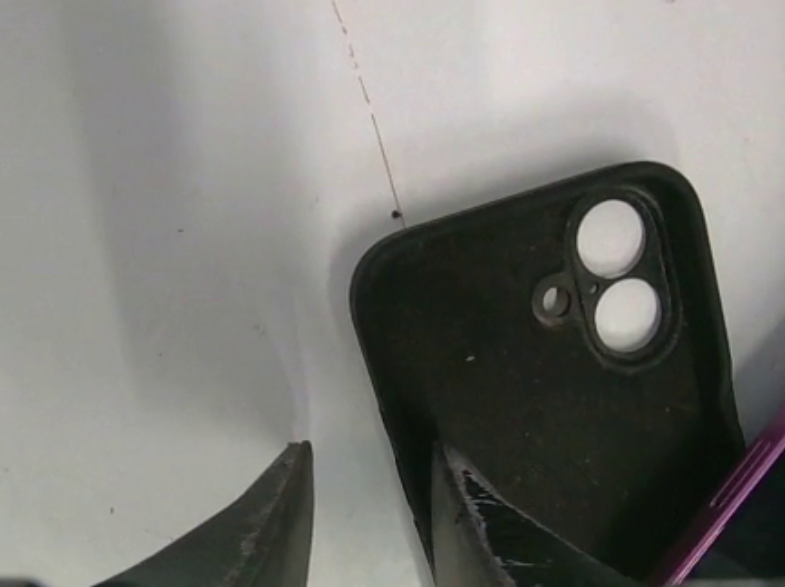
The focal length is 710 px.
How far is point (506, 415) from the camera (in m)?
0.150
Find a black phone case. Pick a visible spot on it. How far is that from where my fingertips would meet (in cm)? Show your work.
Where the fingertips would meet: at (363, 459), depth ≈ 14.9 cm
Black phone case: at (610, 446), depth ≈ 15.6 cm
Forward = object depth - fingertip depth = 15.6 - 14.9 = 0.7 cm
Right of the fingertips ≈ 5.4 cm
Down from the fingertips ≈ -0.2 cm
Distance = √(forward² + right² + down²) = √(0.7² + 5.4² + (-0.2)²) = 5.4 cm
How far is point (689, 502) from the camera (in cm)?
16.2
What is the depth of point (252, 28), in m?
0.135
